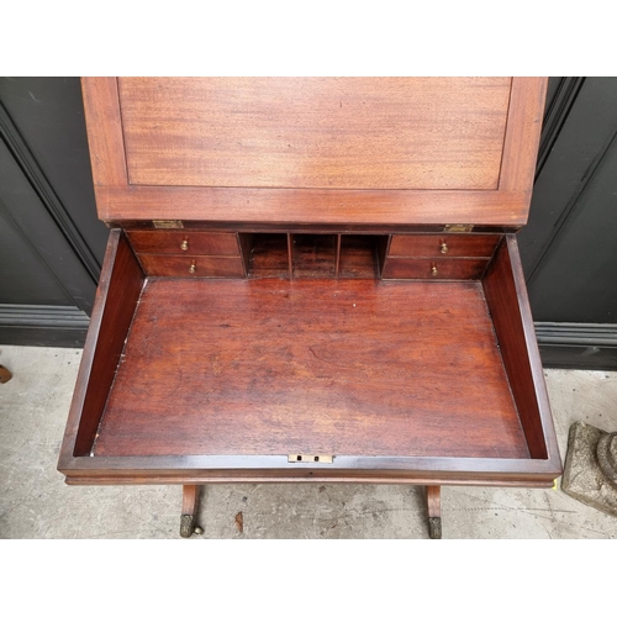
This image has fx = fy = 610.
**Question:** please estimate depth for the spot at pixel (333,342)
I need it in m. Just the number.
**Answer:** 0.954

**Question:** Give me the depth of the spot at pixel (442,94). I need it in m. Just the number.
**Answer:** 0.872

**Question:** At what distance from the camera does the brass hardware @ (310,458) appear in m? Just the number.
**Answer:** 0.798

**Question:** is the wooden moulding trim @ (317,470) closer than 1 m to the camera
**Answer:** Yes

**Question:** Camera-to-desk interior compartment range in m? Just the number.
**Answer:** 0.921

